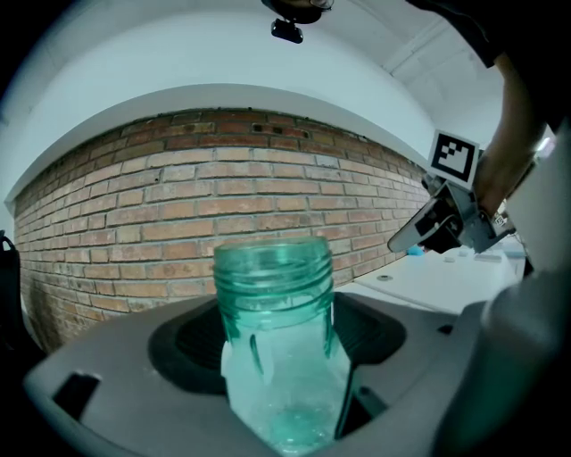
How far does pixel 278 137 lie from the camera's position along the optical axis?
0.446 metres

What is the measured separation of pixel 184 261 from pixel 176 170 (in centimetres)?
28.4

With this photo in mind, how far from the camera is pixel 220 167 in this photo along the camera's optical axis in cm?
38.0

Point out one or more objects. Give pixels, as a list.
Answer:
- spray bottle [275, 303]

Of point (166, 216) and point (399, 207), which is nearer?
point (166, 216)

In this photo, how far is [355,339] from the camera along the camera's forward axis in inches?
2.23

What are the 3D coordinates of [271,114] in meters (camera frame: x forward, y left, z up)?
(0.441, 0.056, 0.453)

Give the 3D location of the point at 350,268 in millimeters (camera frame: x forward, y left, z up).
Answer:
(518, -268, -165)

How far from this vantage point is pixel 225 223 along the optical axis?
378 mm

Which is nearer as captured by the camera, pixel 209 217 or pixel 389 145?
pixel 209 217

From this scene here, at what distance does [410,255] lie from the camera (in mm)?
660

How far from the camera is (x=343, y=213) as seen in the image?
517 millimetres

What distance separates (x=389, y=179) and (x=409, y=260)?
0.480 meters

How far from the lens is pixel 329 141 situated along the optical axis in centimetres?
52.2

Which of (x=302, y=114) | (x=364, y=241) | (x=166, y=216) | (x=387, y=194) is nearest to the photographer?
(x=166, y=216)

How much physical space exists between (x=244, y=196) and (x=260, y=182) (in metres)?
0.072

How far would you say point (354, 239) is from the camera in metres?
0.532
